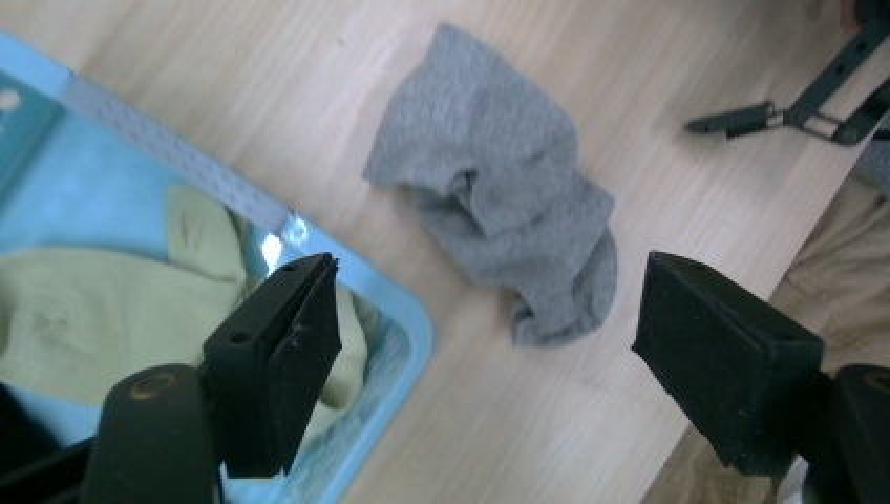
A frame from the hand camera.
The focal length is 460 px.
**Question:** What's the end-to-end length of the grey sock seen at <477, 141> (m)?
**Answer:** about 0.154m

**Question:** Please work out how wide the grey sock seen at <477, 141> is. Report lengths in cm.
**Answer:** about 9.3cm

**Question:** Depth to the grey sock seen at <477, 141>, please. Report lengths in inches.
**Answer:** about 9.3in

